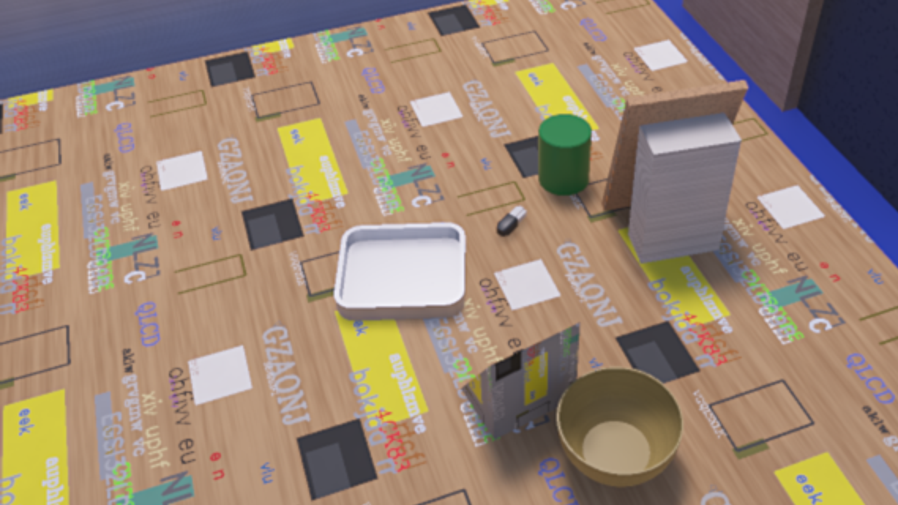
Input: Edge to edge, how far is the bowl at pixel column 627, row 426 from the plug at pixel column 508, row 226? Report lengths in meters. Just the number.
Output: 0.209
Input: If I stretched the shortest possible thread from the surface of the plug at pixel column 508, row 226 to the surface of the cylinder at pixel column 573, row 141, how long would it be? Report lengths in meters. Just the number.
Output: 0.042
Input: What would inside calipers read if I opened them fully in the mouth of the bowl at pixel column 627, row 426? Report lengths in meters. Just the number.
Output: 0.092
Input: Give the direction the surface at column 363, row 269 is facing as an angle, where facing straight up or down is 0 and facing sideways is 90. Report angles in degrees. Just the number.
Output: 0
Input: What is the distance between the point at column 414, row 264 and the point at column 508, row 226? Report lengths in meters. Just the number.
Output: 0.098
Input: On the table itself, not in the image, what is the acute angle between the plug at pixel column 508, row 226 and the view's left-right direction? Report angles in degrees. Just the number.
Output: 51
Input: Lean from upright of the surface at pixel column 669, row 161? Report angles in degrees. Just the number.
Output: 0
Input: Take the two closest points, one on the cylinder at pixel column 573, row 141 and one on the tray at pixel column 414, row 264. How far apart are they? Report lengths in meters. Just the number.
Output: 0.108
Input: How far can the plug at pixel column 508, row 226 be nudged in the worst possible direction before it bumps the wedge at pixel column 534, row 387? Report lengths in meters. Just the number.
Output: 0.138
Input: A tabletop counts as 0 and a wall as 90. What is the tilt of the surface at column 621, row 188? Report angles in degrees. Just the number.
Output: 75
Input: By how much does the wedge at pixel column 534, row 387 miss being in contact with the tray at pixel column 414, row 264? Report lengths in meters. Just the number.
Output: 0.072
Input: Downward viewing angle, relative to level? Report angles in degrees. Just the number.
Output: 46
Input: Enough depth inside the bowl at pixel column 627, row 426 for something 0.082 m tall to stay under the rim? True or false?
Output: False.
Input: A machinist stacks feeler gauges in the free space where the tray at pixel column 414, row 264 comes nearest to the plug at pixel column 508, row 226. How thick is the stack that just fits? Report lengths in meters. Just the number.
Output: 0.033
